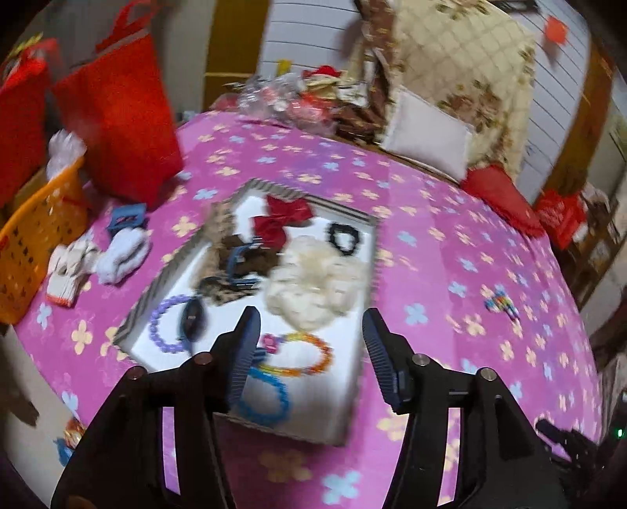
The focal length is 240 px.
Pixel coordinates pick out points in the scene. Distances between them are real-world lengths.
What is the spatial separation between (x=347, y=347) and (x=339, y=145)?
64.6 centimetres

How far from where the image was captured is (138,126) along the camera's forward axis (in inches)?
8.93

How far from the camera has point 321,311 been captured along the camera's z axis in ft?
0.82

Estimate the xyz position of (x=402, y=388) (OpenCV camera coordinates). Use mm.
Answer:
(30, 43, 66)

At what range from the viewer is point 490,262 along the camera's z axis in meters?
0.44

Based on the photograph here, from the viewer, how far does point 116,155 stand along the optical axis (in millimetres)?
222

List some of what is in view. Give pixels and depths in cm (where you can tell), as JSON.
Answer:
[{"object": "orange basket", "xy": [35, 250]}, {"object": "purple bead bracelet", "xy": [164, 325]}, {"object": "orange-yellow bead bracelet", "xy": [309, 352]}, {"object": "black scrunchie", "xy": [345, 237], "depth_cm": 37.0}, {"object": "red bow", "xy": [280, 219], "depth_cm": 35.3}, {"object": "shallow striped box", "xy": [270, 187], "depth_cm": 38.8}]

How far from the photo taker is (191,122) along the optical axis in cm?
59.1

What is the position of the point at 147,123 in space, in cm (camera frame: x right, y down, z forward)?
(-22.3, -18.3, 23.8)

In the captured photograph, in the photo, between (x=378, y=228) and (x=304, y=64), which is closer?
(x=378, y=228)

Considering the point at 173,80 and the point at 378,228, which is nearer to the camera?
the point at 378,228

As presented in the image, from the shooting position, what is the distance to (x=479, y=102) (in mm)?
751

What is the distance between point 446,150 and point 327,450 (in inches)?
42.41

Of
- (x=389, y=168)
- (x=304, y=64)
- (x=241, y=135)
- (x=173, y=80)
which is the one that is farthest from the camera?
(x=173, y=80)

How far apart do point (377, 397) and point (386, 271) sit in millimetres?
189

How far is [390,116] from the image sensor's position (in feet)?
2.90

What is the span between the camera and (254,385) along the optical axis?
0.20 meters

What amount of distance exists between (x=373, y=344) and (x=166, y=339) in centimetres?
21.3
